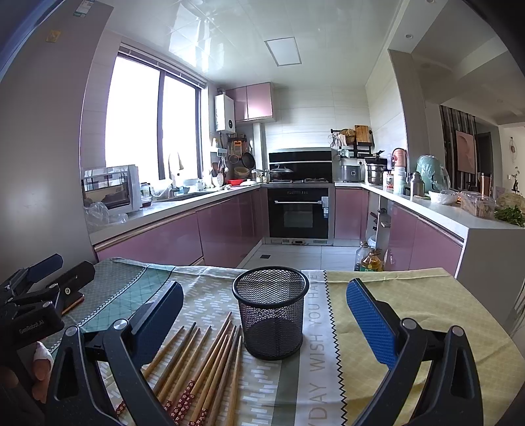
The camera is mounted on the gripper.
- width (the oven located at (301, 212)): 81 cm.
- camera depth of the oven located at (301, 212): 243 cm.
